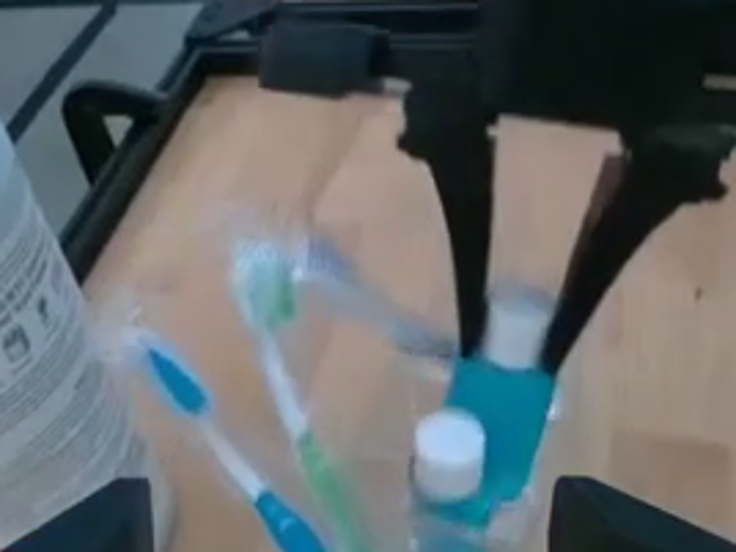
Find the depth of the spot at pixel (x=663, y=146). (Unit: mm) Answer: about 264 mm
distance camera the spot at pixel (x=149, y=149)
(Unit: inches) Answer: about 23.1 in
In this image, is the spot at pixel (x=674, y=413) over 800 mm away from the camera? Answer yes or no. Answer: no
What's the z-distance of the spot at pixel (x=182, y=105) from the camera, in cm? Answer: about 63.0 cm
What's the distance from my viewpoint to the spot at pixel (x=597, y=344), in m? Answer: about 0.442 m
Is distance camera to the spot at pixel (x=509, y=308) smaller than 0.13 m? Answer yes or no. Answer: no
